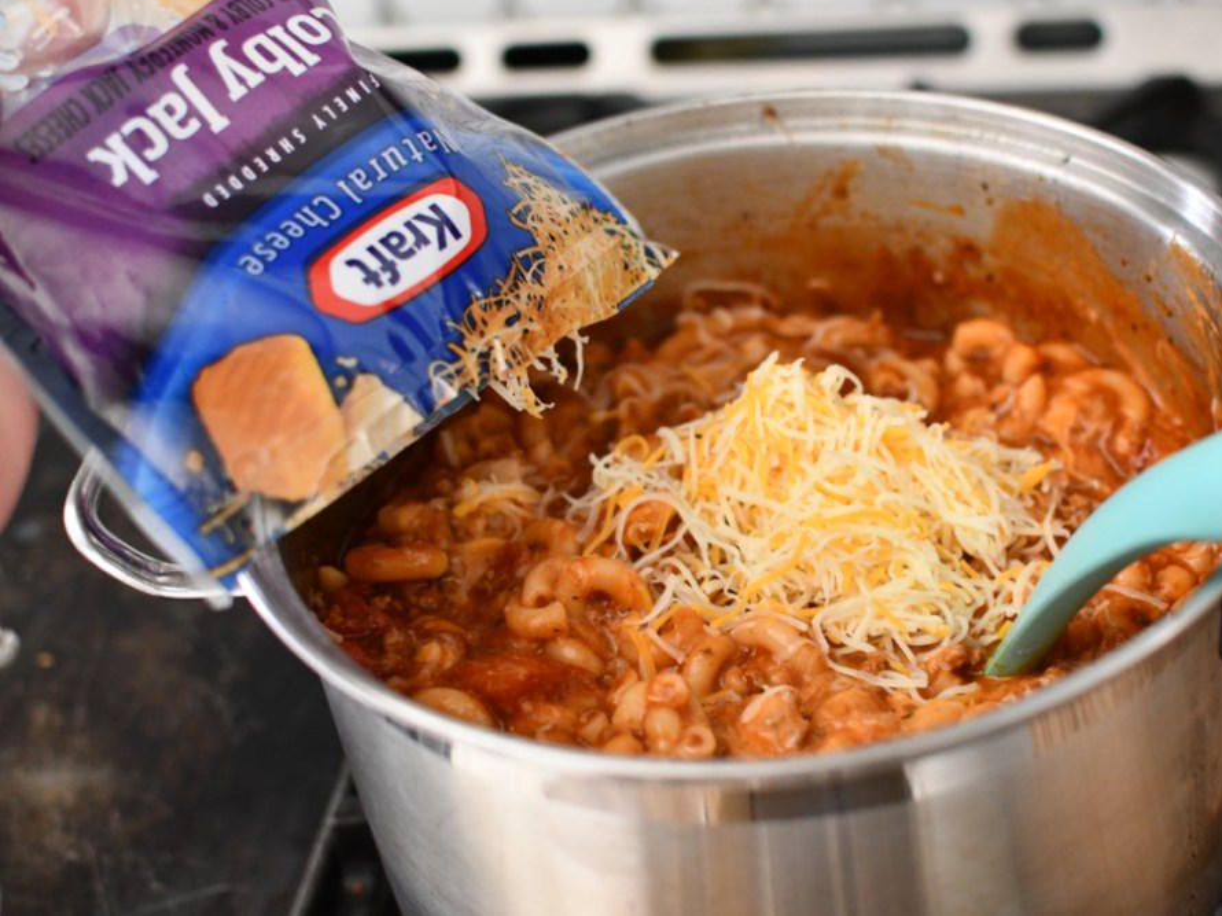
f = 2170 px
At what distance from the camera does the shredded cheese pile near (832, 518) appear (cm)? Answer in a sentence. The distance from the camera to the shredded cheese pile near (832, 518) is 62.2 centimetres.
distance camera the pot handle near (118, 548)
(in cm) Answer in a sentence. Seen from the camera, the pot handle near (118, 548) lies at a depth of 56.2 centimetres.
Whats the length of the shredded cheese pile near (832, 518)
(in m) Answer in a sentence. The length of the shredded cheese pile near (832, 518) is about 0.135 metres.
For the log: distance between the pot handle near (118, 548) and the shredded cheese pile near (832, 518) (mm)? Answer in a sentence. A straight line from the pot handle near (118, 548) to the shredded cheese pile near (832, 518) would be 198 millimetres long.
